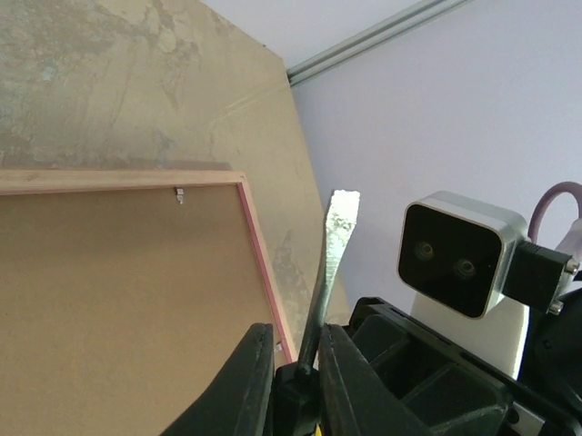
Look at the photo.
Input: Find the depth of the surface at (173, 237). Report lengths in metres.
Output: 0.330 m or so.
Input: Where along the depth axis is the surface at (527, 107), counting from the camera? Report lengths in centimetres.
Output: About 59.1 cm.
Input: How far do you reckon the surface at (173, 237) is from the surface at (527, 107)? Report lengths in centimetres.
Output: Straight line: 60.6 cm.
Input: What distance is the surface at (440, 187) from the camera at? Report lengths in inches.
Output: 26.0 in or so.
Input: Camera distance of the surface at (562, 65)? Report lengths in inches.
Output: I'd estimate 22.3 in.
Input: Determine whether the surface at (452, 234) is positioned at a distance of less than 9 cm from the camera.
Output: no
